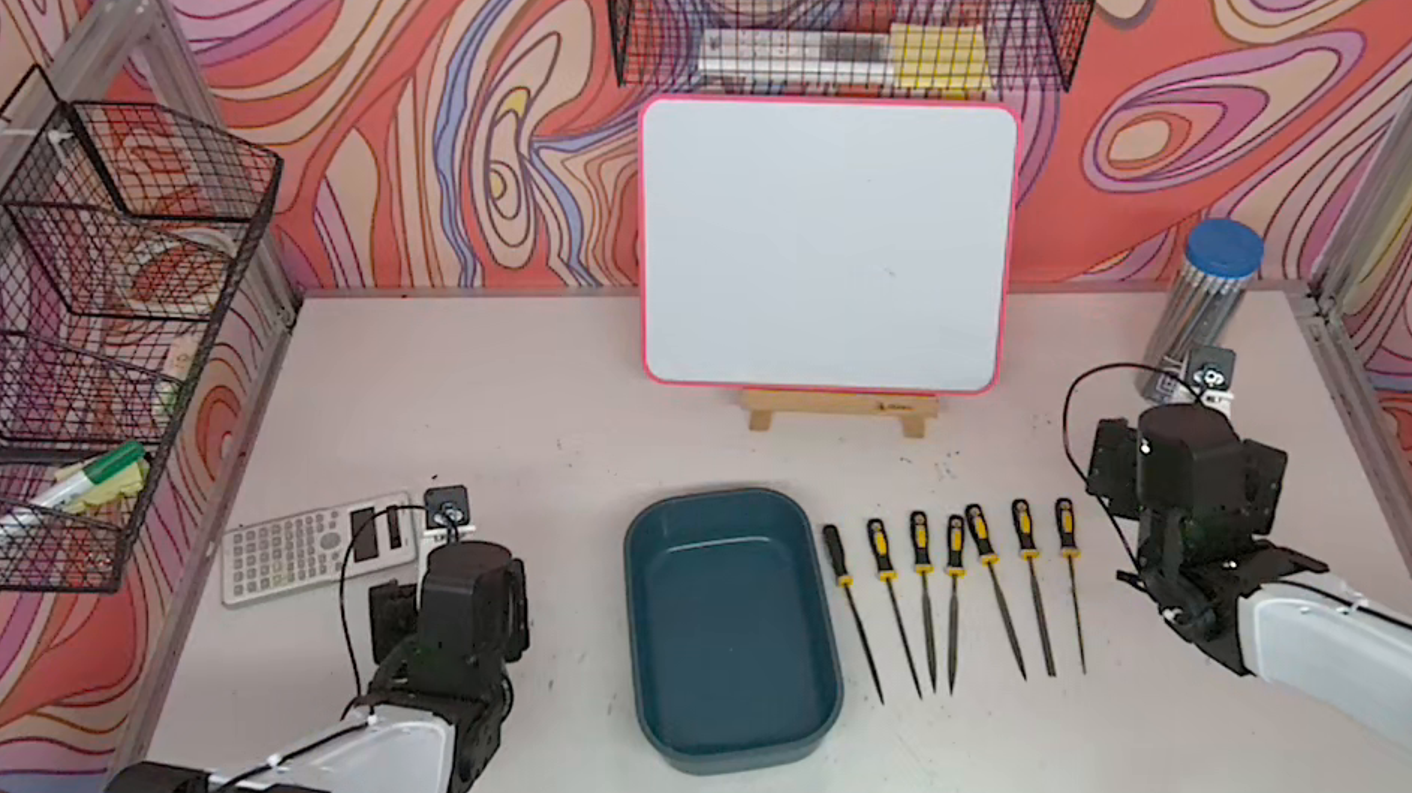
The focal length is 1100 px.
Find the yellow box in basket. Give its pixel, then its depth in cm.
(927, 60), 83.4 cm
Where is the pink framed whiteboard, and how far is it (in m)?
(788, 243), 1.026 m
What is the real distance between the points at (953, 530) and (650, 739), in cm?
34.8
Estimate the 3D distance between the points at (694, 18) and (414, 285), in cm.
46.6
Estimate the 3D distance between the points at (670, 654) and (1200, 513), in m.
0.455
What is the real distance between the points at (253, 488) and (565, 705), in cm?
42.2
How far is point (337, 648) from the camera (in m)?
0.774
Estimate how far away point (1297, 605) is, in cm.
61.7
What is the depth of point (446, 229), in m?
1.197
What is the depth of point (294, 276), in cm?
123.2
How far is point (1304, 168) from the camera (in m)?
1.148
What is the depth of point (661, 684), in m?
0.925
